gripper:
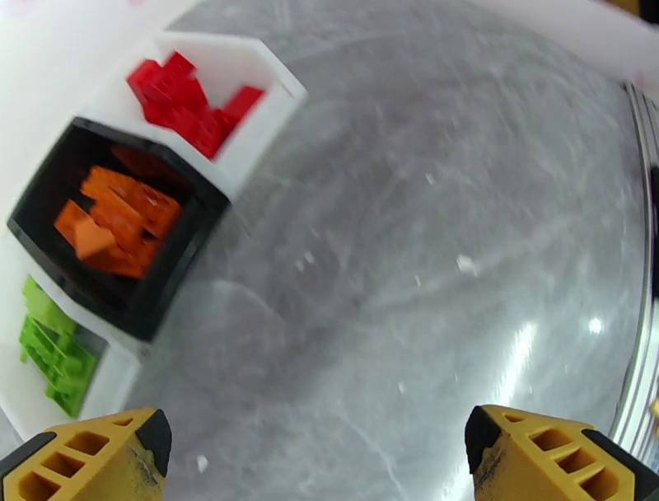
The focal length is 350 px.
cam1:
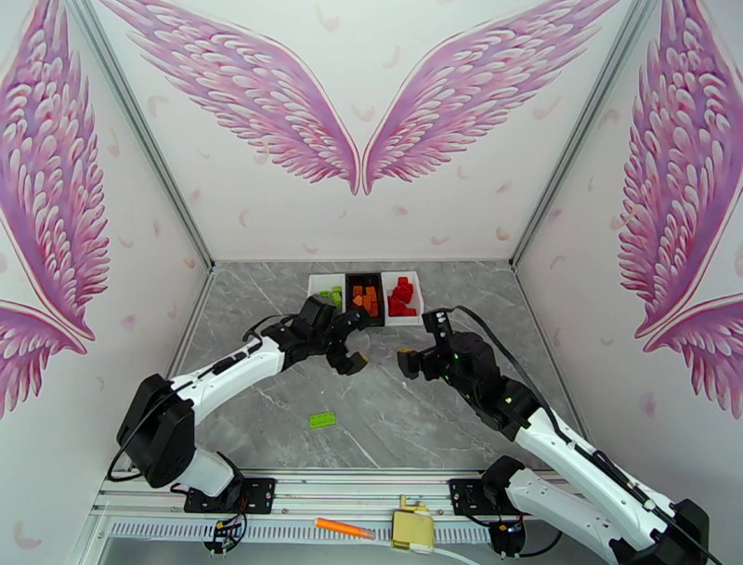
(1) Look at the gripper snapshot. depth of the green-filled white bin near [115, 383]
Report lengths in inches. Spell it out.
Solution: Eight inches.
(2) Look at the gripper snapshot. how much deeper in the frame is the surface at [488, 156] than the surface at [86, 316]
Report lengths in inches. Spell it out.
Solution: Four inches.
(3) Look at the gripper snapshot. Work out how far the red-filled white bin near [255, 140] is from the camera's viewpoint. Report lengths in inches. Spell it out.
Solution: Ten inches.
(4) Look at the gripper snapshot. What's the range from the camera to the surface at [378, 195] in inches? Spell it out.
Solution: Eleven inches.
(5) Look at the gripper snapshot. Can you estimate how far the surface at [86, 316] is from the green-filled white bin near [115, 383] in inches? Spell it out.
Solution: Two inches.
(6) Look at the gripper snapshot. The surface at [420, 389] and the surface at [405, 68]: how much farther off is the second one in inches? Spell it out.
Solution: Four inches.
